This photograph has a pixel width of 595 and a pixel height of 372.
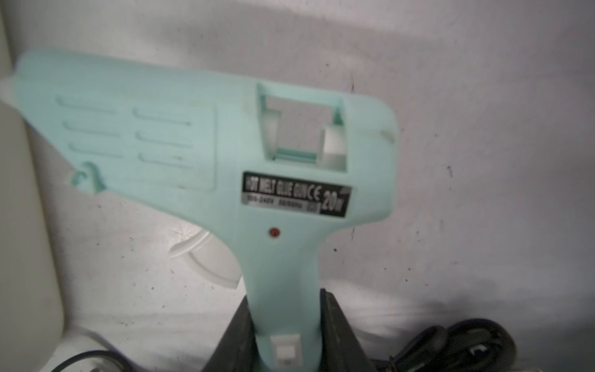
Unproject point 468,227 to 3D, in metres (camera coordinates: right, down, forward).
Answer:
(0.083, 0.018, 0.096)

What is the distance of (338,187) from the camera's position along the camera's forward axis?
56 millimetres

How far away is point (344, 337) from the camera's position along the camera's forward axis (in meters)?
0.07

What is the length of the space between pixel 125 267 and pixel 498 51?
0.21 metres

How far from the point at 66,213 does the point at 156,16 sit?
113 millimetres

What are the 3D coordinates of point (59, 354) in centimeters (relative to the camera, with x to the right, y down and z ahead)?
(-15.9, 10.9, 14.3)

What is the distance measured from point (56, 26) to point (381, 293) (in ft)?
0.66

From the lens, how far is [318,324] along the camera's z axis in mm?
75

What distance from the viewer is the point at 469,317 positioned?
105 mm

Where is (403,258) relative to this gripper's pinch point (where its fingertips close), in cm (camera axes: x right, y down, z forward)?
(5.5, -1.7, 0.8)

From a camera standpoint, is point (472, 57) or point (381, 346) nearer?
point (472, 57)

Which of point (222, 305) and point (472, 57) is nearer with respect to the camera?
point (472, 57)

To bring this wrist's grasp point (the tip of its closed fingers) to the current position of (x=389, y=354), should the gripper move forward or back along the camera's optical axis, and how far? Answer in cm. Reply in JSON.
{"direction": "forward", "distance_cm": 1.9}

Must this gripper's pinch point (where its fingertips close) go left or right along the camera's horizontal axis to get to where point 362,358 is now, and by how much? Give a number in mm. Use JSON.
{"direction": "right", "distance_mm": 21}

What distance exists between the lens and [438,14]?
0.08m

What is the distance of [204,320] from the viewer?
0.12m

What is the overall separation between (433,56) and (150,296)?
18.5 centimetres

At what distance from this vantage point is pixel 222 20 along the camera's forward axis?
9.1cm

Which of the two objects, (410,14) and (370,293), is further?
(370,293)

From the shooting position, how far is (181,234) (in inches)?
4.52

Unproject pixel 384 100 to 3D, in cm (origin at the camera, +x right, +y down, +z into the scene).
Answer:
(4.1, -3.4, 9.0)

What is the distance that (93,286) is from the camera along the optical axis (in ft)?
0.42

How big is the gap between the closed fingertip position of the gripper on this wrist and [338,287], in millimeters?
29

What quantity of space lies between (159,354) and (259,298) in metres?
0.12

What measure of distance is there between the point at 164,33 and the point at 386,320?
17.1 cm
